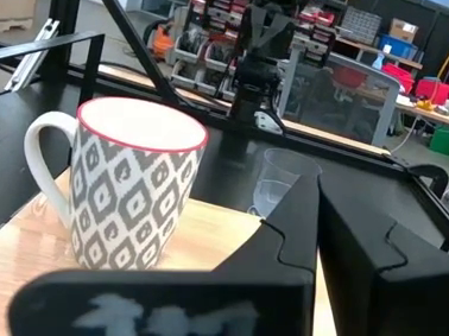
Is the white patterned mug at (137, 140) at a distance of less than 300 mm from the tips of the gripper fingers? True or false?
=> True
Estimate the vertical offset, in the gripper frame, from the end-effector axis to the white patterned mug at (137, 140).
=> 33 mm down
